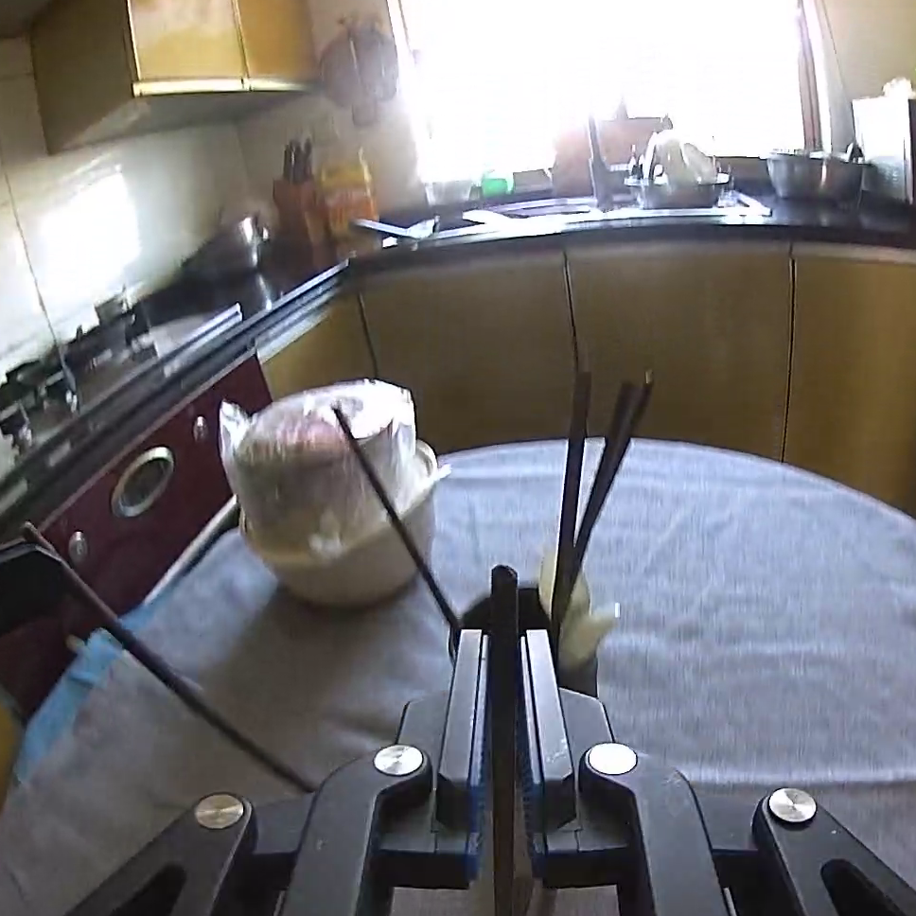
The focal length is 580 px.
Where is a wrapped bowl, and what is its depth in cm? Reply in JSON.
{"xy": [335, 509], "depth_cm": 42.7}
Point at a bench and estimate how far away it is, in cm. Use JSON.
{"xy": [818, 632], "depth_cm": 38.0}
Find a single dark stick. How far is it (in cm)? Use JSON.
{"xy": [505, 604], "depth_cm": 13.0}
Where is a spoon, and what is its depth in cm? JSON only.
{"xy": [586, 618], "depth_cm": 29.2}
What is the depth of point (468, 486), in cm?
62.3
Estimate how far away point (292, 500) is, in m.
0.42
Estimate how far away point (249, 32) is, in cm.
98.7
